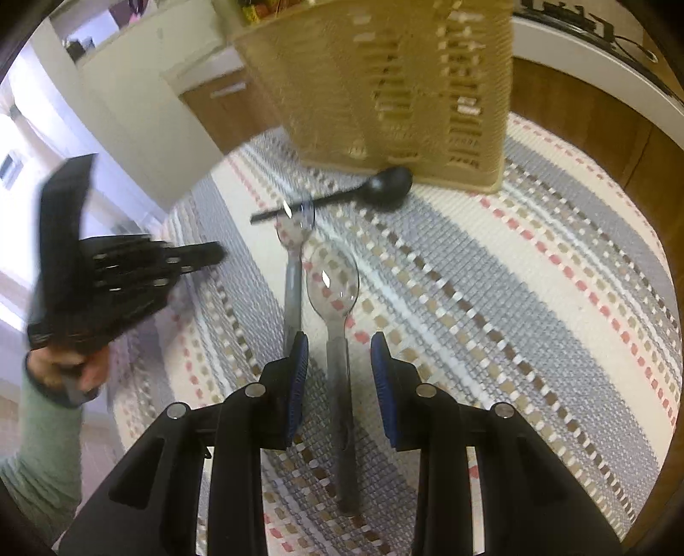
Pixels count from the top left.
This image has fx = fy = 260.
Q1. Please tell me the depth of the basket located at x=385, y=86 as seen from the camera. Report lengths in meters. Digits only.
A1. 0.125

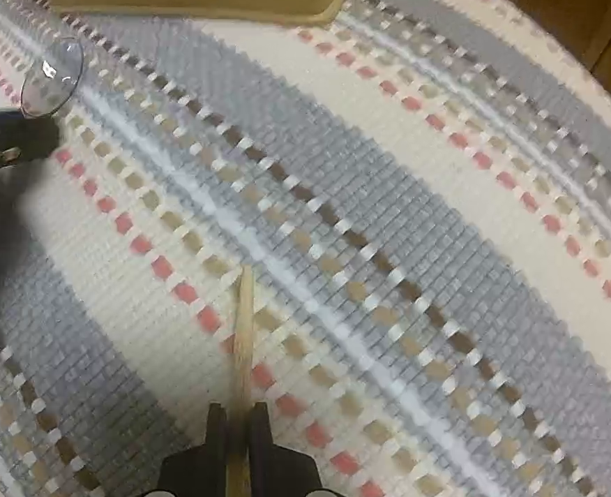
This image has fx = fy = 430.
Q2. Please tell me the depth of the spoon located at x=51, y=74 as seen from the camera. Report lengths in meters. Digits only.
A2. 0.195

